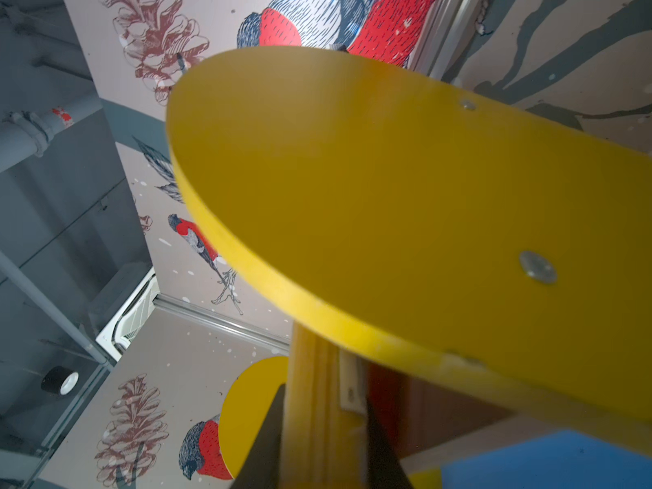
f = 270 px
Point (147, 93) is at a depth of 471 millimeters.
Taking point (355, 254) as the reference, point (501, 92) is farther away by 289 millimeters.
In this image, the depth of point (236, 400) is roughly 478 millimeters.
